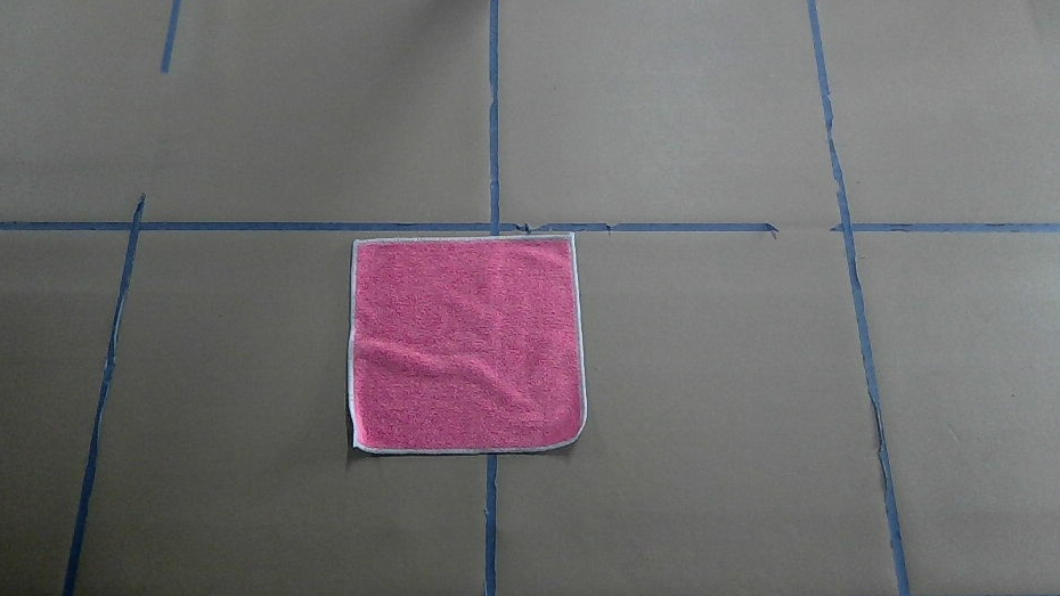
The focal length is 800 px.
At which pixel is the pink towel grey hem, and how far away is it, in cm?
(458, 344), 84.6 cm
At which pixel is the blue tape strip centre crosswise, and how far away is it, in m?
(104, 227), 0.895 m
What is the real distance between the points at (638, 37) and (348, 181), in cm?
40.2
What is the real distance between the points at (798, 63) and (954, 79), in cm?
19.1
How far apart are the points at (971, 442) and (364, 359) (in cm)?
63.2
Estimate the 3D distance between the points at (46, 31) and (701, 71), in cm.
80.9
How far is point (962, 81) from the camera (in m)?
0.976
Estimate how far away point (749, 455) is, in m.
0.811
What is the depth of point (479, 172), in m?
0.925
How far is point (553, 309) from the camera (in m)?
0.860
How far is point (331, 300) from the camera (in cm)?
86.5
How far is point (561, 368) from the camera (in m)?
0.838
